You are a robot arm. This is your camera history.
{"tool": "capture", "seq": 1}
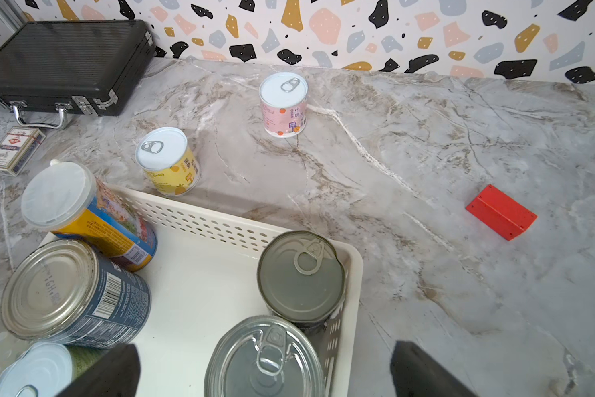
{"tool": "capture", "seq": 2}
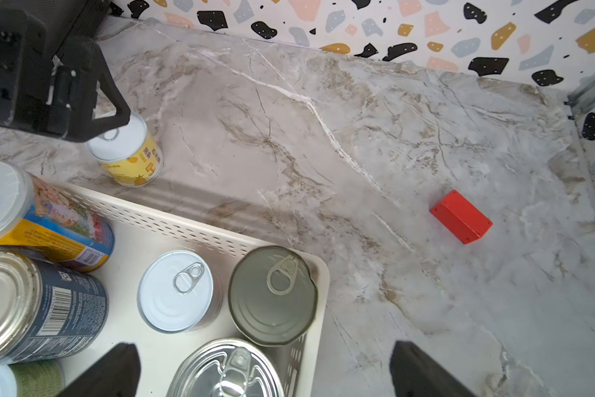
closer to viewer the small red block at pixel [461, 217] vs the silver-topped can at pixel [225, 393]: The silver-topped can
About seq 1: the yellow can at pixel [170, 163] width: 3 inches
